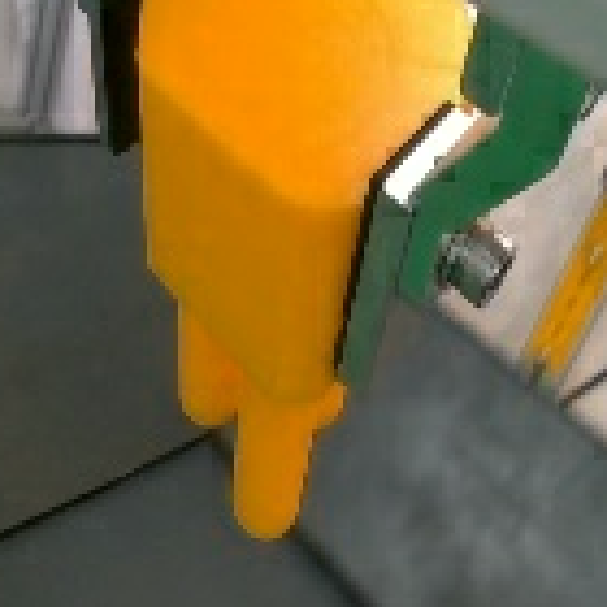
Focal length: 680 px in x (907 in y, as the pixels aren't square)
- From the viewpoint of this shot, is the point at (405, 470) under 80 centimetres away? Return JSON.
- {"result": true}
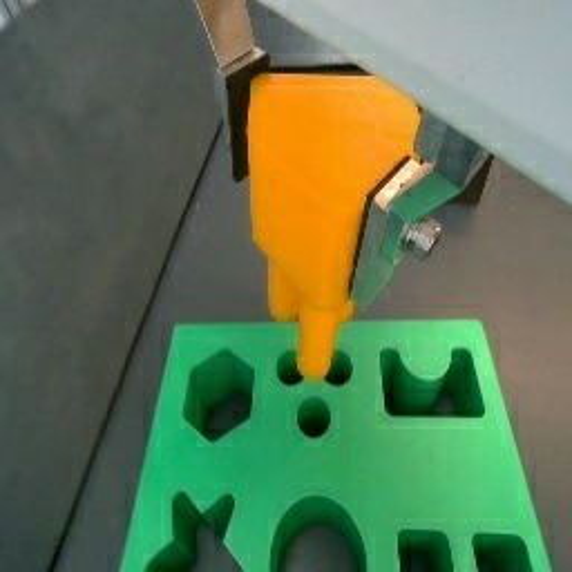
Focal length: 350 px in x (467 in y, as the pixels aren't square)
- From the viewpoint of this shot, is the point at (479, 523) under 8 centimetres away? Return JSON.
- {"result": false}
